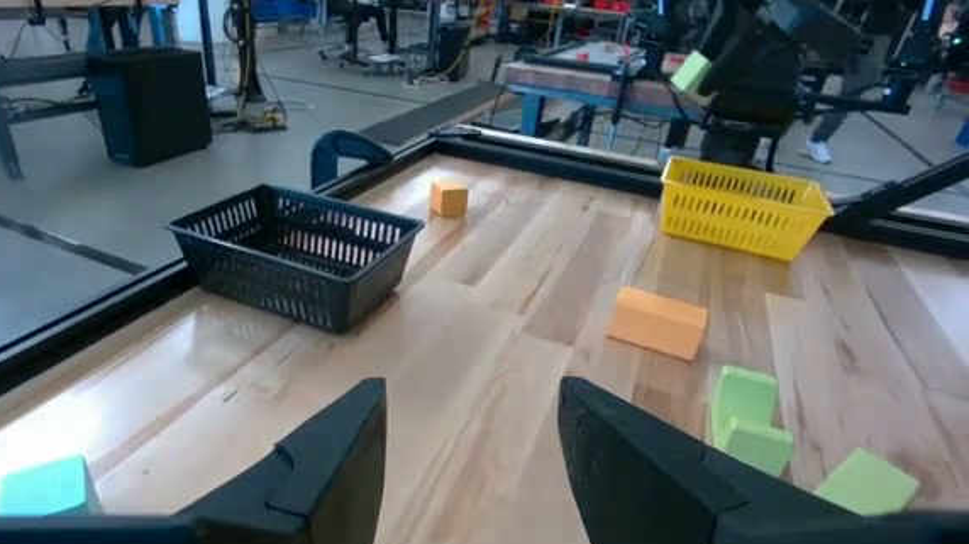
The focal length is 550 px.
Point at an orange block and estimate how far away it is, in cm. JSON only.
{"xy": [658, 322], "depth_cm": 37.9}
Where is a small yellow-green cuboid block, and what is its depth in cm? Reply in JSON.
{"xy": [749, 439], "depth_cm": 28.0}
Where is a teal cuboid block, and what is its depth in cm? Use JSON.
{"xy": [44, 490], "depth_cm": 21.6}
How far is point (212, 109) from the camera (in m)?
4.489
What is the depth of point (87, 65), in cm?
337.3
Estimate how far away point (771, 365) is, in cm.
38.3
